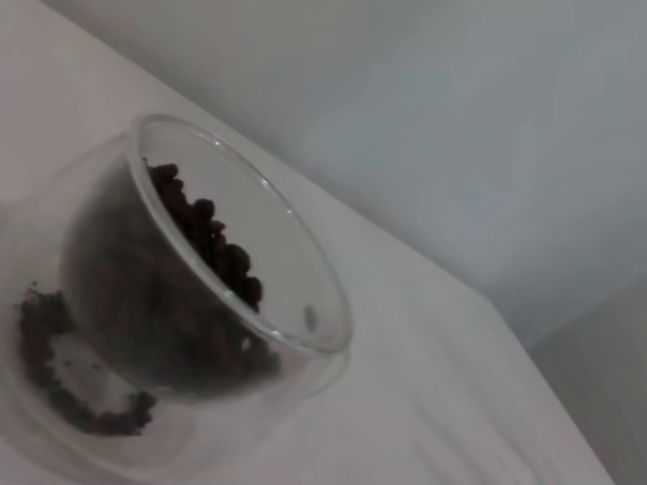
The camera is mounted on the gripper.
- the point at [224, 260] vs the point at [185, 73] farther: The point at [185, 73].
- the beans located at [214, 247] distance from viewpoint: 20.4cm.
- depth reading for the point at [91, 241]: 17.0cm.
